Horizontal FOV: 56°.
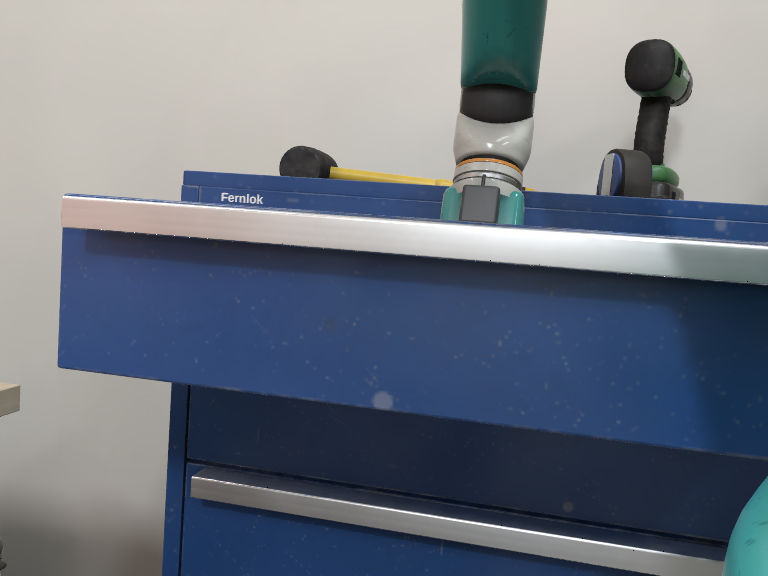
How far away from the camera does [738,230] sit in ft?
2.246

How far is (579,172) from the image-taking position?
115.6cm

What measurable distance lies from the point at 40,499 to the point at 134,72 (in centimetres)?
84.9

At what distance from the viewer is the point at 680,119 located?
1.118 metres

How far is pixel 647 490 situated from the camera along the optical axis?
0.718m

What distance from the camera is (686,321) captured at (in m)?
0.480

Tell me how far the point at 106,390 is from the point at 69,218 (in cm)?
91.7

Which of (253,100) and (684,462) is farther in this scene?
(253,100)

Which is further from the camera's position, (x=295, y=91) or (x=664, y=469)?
(x=295, y=91)

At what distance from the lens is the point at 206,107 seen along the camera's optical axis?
4.238ft

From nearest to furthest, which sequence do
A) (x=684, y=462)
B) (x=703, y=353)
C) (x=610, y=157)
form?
(x=703, y=353) < (x=684, y=462) < (x=610, y=157)

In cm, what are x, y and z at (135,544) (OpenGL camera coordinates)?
(-47.7, -49.2, -138.1)

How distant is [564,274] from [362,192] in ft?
1.047

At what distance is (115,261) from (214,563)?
42.6 centimetres

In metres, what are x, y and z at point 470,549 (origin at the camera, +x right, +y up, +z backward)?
(0.092, -0.277, -0.762)

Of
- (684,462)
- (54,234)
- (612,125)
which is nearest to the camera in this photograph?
(684,462)

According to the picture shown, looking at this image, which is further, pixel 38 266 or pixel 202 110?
pixel 38 266

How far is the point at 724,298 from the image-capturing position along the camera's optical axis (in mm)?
474

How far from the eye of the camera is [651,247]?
1.477 feet

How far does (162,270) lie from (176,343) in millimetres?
58

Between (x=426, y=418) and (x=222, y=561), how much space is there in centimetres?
29.8

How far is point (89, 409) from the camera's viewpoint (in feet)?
4.542

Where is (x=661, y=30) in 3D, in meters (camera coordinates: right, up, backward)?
(0.430, 0.399, -1.116)
